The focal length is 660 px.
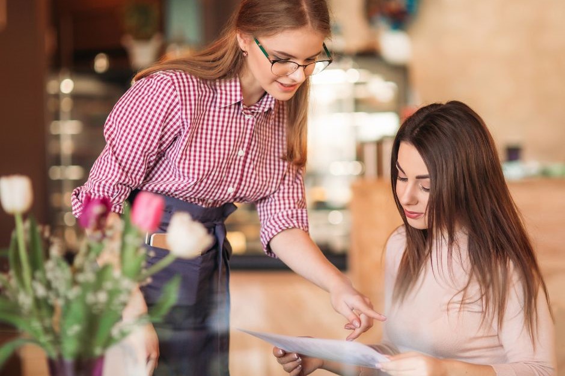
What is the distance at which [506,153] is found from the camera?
197 inches

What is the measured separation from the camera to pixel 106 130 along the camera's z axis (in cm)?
143

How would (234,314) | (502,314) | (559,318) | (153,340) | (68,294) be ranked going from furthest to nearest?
(234,314) → (559,318) → (502,314) → (153,340) → (68,294)

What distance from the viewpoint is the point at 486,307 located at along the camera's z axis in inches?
55.4

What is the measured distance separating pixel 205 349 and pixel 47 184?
4720 millimetres

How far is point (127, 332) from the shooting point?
89 cm

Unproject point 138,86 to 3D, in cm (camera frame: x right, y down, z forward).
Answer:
(-32, -23, 146)

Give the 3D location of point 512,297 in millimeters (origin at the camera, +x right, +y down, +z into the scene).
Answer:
(476, 226, 1365)

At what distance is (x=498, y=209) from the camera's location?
144 cm

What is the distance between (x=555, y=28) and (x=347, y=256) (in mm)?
2684

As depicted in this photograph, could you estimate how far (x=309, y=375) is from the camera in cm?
148

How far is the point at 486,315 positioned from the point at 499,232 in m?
0.18

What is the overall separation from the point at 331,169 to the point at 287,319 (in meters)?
2.05

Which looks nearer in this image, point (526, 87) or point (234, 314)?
point (234, 314)

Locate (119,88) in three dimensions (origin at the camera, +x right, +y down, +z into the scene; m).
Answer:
(-1.54, -0.94, 6.23)

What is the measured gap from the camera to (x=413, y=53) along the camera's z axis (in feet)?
20.0

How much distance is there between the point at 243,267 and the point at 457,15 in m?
2.99

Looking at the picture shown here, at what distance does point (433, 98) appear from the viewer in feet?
19.8

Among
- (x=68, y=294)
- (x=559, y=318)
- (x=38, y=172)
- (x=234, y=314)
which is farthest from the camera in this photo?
(x=38, y=172)

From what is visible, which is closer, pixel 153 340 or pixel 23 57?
pixel 153 340

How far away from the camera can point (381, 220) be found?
5.02 m

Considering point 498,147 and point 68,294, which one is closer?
point 68,294

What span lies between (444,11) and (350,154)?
155 centimetres
